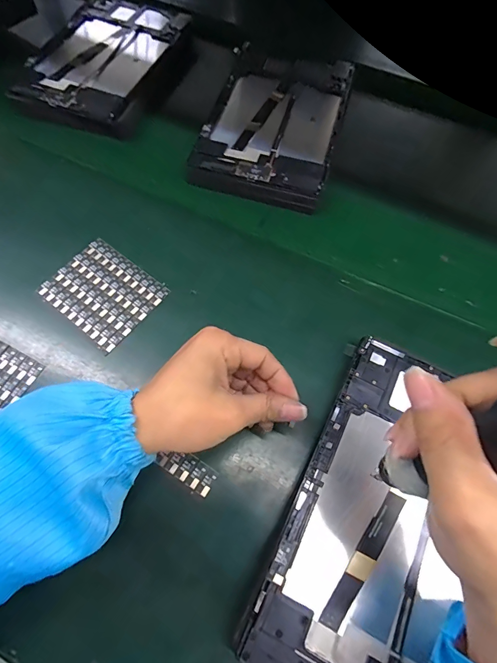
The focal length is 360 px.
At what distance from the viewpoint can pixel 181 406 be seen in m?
0.213

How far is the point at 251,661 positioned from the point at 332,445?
141 mm

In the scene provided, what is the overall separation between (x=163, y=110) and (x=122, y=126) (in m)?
0.111

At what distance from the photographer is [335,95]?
45.1 centimetres

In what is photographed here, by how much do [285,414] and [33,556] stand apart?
163 mm

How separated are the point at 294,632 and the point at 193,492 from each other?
0.110m

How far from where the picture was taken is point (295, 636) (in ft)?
0.747

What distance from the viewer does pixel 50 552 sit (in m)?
0.196

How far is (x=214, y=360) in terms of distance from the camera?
8.98 inches

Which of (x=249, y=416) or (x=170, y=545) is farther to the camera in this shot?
(x=170, y=545)

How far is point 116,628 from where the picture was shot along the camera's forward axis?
247 mm

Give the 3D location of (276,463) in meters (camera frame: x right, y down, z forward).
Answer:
(0.023, 0.110, 0.300)

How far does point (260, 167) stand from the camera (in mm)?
384

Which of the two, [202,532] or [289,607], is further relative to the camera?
[202,532]

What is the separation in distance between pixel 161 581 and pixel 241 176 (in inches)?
14.45

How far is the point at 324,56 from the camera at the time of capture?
2.367ft

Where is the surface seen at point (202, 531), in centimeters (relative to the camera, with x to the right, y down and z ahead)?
(-3.4, 14.9, 27.0)

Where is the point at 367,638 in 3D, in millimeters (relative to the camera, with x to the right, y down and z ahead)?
(76, 196, 230)

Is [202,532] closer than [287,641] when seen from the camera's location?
No

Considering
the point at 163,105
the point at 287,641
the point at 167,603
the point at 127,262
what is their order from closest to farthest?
the point at 287,641 → the point at 167,603 → the point at 127,262 → the point at 163,105

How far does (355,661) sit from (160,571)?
138 mm

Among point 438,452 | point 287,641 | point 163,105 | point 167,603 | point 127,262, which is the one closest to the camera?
point 438,452

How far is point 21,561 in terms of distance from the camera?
19.4 cm
